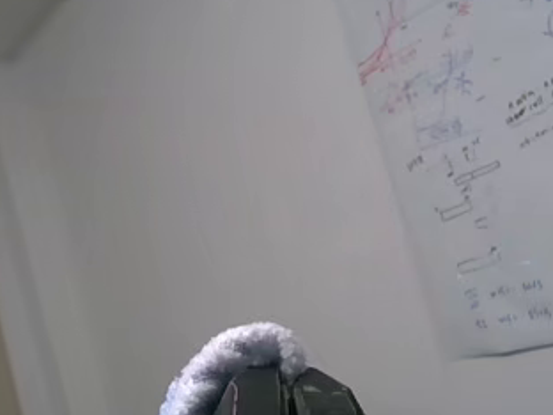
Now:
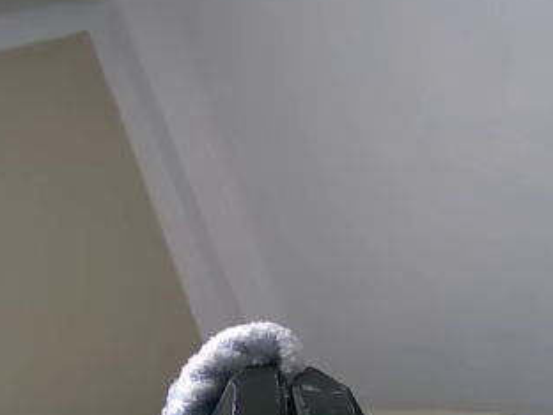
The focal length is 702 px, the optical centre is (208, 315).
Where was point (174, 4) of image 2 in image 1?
[41, 106]
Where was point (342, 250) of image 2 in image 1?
[174, 363]
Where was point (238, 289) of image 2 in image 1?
[68, 389]
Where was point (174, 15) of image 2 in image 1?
[40, 116]
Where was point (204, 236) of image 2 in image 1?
[41, 332]
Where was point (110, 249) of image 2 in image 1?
out of view
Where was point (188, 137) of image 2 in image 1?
[38, 233]
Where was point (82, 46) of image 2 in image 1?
out of view
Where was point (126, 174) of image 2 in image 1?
out of view
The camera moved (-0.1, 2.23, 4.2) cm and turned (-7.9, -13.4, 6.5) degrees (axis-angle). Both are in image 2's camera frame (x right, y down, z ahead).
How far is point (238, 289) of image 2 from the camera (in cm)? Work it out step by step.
Match in image 1: (68, 389)
Lens distortion: small
Without the rotation = (68, 389) rotated by (7.9, 13.4, -6.5) degrees = (238, 297)
Parallax in y = 297 − 289 = 8 px, too small to triangulate
Depth ≈ 240.4 cm
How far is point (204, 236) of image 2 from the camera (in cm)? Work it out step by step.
Match in image 1: (41, 332)
Lens distortion: small
Without the rotation = (41, 332) rotated by (7.9, 13.4, -6.5) degrees = (205, 245)
Parallax in y = 245 − 236 = 9 px, too small to triangulate
Depth ≈ 238.8 cm
